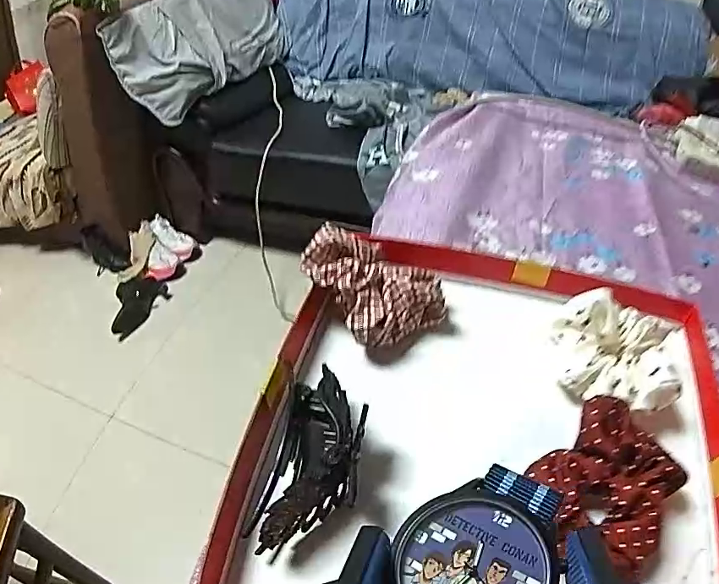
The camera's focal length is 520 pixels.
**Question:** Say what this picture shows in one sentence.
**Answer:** A shallow red-edged box with a white inside holds scrunchies and a dark hair clip, with a Detective Conan watch at the bottom of the view and a living room behind.

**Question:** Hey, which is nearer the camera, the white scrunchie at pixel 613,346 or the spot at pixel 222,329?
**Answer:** The white scrunchie at pixel 613,346.

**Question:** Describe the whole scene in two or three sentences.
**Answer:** In the foreground, a red-rimmed box with a white base holds three fabric scrunchies and a dark hair clip, with a cartoon-faced watch near the bottom edge. Behind it is a dark sofa with blue and grey fabric over it, next to a purple floral cloth. Shoes lie on the pale tiled floor to the left.

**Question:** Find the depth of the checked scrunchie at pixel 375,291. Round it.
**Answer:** 0.31 metres.

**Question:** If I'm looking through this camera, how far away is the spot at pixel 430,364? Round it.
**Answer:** 0.31 metres.

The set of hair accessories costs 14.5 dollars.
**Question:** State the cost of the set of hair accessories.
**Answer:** The set costs 14.5 dollars.

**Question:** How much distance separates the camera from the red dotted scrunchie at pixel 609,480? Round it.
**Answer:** 0.21 metres.

